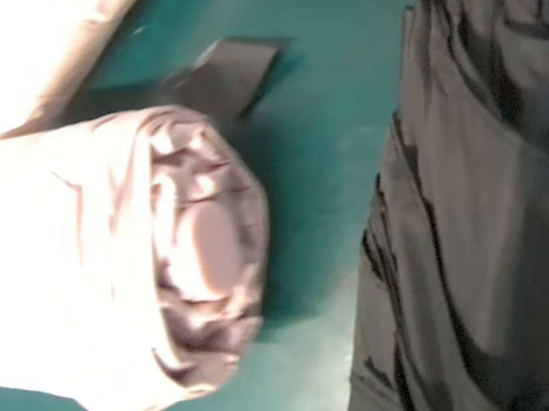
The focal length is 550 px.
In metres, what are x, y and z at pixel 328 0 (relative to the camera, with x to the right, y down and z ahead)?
(0.016, -0.056, 0.160)

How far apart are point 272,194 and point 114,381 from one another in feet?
0.20

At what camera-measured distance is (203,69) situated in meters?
0.19

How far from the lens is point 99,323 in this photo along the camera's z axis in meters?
0.16

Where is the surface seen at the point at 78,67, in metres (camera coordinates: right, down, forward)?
(-0.060, -0.043, 0.206)

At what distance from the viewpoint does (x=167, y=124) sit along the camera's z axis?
155 millimetres

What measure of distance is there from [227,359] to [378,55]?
8.5 cm

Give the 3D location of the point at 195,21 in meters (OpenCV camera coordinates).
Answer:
(-0.023, -0.057, 0.193)

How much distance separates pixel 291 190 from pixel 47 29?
0.09 metres

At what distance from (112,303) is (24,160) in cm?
5.3

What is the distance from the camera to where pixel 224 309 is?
0.509 feet

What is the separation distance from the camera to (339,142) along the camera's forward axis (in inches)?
6.33

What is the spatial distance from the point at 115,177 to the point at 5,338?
5.8cm

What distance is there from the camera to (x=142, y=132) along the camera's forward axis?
0.15 m

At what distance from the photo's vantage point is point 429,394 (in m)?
0.09

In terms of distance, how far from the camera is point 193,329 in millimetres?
153

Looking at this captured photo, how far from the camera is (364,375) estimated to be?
11.0 cm
